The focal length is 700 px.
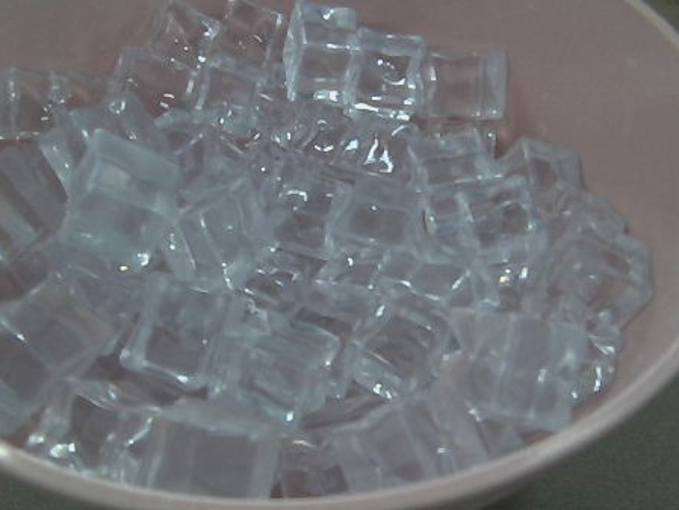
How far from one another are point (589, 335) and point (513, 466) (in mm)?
63

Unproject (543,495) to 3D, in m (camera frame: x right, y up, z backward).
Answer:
(0.059, -0.070, -0.202)

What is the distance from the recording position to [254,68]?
0.741 ft

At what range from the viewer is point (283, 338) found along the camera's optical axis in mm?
169

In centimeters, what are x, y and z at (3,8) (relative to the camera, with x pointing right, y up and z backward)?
(-9.5, 6.9, -20.0)

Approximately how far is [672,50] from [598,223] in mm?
50

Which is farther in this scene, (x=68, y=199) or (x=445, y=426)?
(x=68, y=199)

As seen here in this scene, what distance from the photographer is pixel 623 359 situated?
0.504ft

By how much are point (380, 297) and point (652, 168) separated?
0.266ft

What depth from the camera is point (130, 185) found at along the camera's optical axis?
17.6 cm

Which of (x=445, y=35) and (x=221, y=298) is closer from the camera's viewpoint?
(x=221, y=298)

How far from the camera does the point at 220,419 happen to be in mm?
147

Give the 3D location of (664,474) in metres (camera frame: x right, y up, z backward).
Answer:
(0.097, -0.065, -0.207)

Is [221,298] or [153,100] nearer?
[221,298]

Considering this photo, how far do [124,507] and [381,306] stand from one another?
0.092m

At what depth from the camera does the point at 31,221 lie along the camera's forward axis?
0.173m

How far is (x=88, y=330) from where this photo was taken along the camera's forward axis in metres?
0.156

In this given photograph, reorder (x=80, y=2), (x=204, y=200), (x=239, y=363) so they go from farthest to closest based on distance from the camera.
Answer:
(x=80, y=2) > (x=204, y=200) > (x=239, y=363)

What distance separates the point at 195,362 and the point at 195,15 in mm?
121

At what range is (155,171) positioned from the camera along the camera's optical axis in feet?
0.598

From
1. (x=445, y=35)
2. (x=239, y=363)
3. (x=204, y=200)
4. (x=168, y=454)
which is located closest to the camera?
(x=168, y=454)

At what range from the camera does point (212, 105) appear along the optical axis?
0.216 m

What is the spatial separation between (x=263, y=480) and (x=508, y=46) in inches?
6.27
